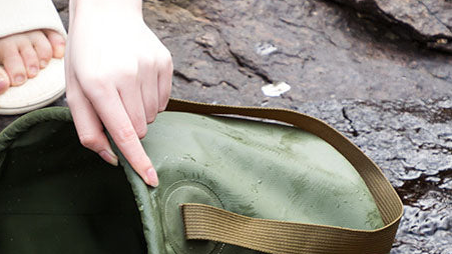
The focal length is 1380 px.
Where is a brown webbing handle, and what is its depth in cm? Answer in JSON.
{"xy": [296, 231], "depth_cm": 97.1}
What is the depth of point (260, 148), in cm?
103.1
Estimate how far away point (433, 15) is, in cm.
156.3
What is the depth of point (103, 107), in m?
0.952
